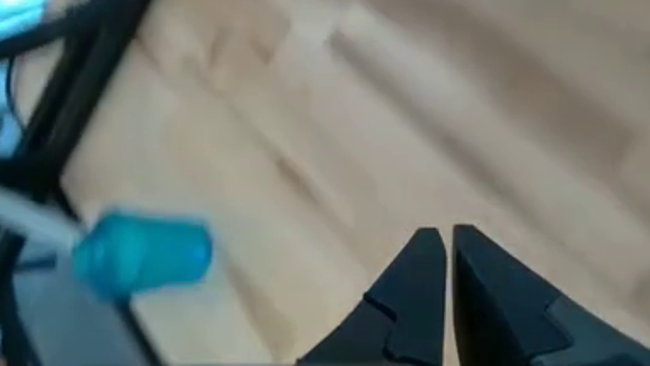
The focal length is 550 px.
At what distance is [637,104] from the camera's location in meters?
0.294

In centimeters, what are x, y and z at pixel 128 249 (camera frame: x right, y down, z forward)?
(-14.6, 4.9, 43.9)

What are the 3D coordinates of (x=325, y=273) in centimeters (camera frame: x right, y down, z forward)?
(0.2, 6.8, 42.3)

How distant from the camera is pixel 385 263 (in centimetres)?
39.1

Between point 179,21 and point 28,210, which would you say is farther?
point 28,210

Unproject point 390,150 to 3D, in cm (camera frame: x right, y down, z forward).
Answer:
(4.8, -2.3, 39.5)

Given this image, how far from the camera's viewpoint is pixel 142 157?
573 millimetres

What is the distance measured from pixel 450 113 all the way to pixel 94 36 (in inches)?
16.38

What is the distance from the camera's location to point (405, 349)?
61 mm

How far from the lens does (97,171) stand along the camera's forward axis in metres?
0.616

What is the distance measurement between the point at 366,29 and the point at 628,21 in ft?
0.611

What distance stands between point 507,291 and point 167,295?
49.6 cm

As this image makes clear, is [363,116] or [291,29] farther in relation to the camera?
[291,29]

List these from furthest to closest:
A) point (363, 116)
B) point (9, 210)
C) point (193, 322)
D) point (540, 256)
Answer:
point (9, 210), point (193, 322), point (363, 116), point (540, 256)

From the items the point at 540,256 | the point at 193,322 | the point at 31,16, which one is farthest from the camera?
the point at 31,16

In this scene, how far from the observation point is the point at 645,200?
0.289 m

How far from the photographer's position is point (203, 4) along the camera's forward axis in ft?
1.744

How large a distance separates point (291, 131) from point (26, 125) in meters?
0.375

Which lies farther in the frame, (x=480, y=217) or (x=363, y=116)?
(x=363, y=116)

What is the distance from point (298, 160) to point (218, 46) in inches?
5.80

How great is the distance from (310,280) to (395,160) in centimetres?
11.5

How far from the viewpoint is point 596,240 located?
30.5 centimetres

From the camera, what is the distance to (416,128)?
0.383m
